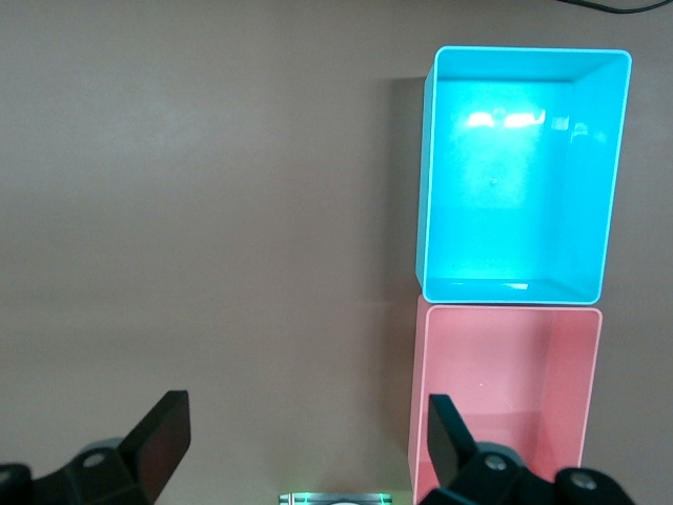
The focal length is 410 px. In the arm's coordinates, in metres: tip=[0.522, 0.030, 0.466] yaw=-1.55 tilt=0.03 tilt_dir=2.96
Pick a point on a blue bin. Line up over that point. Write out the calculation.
Blue bin: pixel (425, 179)
Going straight down, the gripper lands at: (330, 248)
Gap right in the image ≈ 0.131 m
Gap up in the image ≈ 0.102 m
Image right, in the arm's axes = (cos(yaw), sin(yaw)) = (cos(-1.55), sin(-1.55)) = (0.021, -1.000)
Image up, in the arm's axes = (-sin(yaw), cos(yaw)) = (1.000, 0.021)
Move = gap right × image right + gap up × image up = 0.131 × (0.021, -1.000) + 0.102 × (1.000, 0.021) = (0.105, -0.129) m
New position = tip + move = (0.522, 0.030) + (0.105, -0.129) = (0.627, -0.099) m
Length of the move = √(0.105² + (-0.129)²) = 0.166 m
Lined up before the move (within 0.02 m)? 0.166 ≥ 0.02, so no
